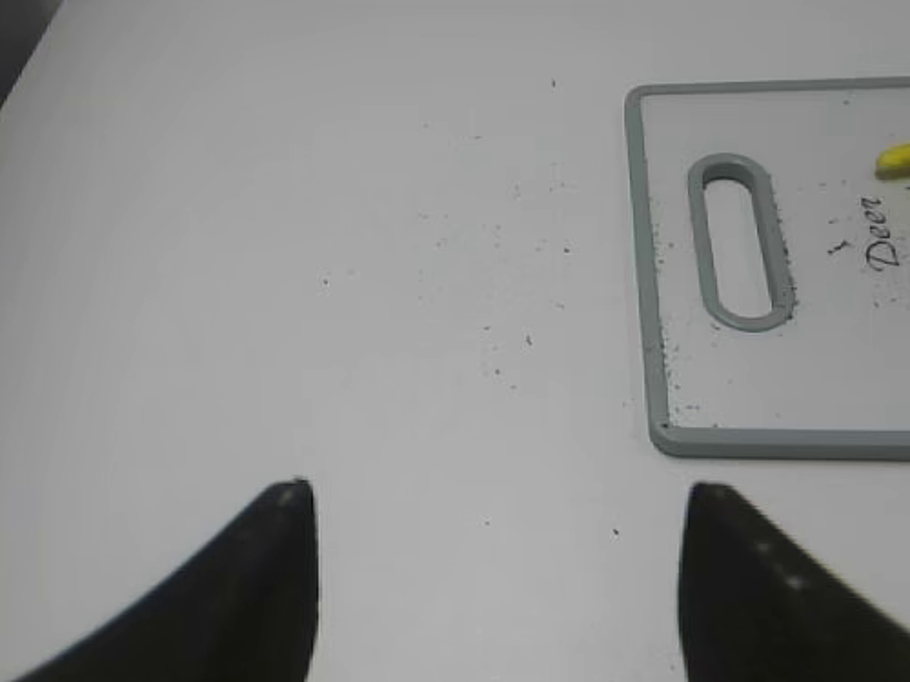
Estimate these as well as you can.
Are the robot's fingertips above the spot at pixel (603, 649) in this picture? Yes.
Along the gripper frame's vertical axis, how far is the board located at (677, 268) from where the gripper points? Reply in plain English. Go 56 mm down.
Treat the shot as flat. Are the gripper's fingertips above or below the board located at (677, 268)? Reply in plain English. In the shot, the gripper's fingertips are below the board located at (677, 268).
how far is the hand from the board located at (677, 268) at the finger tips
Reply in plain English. 321 mm away.
